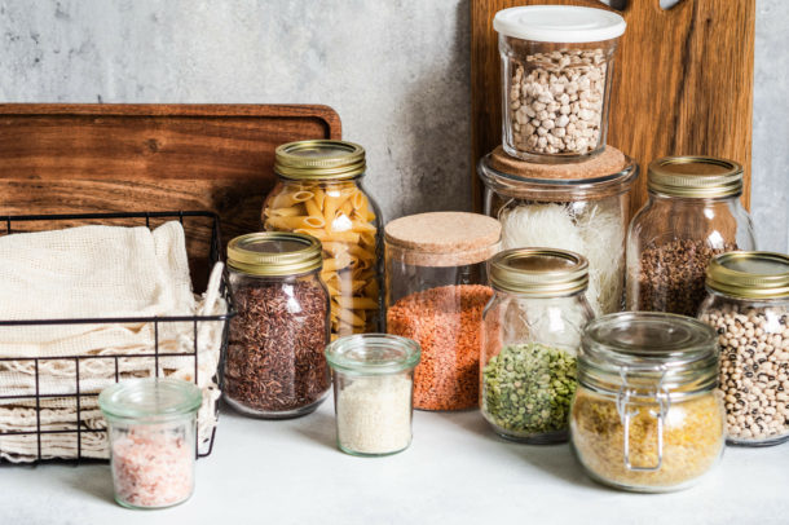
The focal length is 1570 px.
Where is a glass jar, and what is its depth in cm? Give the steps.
Location: (441, 300)
Edges: (439, 212), (446, 409)
Size in the image = sqrt((446 - 439)^2 + (409 - 212)^2) = 197 px
Actual size: about 15.5 cm
Depth = focal length * actual size / size in the image = 1570 * 15.5 / 197 = 123.5 cm
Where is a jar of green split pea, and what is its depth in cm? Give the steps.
Location: (532, 342)
Edges: (521, 440), (542, 248)
Size in the image = sqrt((542 - 521)^2 + (440 - 248)^2) = 193 px
Actual size: about 14.4 cm
Depth = focal length * actual size / size in the image = 1570 * 14.4 / 193 = 117.1 cm
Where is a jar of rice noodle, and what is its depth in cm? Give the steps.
Location: (567, 212)
Edges: (485, 155), (624, 252)
Size in the image = sqrt((624 - 485)^2 + (252 - 155)^2) = 169 px
Actual size: about 13.8 cm
Depth = focal length * actual size / size in the image = 1570 * 13.8 / 169 = 128.2 cm
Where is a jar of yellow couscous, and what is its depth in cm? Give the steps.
Location: (647, 401)
Edges: (644, 312), (649, 492)
Size in the image = sqrt((649 - 644)^2 + (492 - 312)^2) = 180 px
Actual size: about 12.5 cm
Depth = focal length * actual size / size in the image = 1570 * 12.5 / 180 = 109.0 cm
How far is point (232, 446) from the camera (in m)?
1.175
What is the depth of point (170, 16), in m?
1.362
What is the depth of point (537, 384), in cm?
116.1
